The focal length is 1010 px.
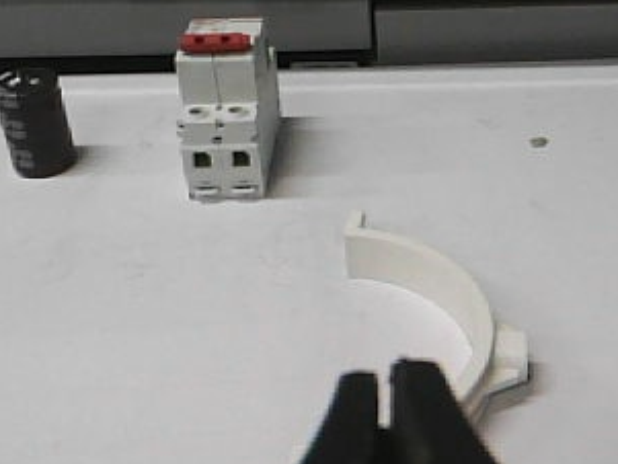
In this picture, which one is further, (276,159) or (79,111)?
(79,111)

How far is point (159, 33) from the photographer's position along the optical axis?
1.880 ft

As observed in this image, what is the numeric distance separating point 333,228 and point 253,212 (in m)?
0.04

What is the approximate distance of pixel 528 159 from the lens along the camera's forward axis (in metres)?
0.47

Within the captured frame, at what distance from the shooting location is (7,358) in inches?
15.34

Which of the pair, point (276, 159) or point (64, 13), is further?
point (64, 13)

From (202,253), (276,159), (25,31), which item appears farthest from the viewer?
(25,31)

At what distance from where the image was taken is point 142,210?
46.5 cm

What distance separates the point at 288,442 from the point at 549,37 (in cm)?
30.8

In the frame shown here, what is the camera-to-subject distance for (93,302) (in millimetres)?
413

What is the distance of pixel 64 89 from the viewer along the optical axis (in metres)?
0.58

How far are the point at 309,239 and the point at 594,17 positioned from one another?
8.80 inches

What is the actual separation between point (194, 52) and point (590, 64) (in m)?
0.23

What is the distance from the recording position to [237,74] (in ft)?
1.46

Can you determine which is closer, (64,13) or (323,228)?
(323,228)

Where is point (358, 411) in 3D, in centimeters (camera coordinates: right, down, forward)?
(0.5, 1.8, 10.2)

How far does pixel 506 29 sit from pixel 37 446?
1.101ft

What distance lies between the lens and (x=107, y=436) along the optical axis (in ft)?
1.15

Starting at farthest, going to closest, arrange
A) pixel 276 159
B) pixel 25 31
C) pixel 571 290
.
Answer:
1. pixel 25 31
2. pixel 276 159
3. pixel 571 290

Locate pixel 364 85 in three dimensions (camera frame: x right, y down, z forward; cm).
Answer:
(3.0, -8.0, 54.9)

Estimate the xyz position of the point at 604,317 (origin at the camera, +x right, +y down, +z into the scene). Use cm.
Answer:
(11.1, 3.2, 37.6)

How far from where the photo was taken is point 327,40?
565mm

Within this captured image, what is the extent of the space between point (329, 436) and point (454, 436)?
0.039ft
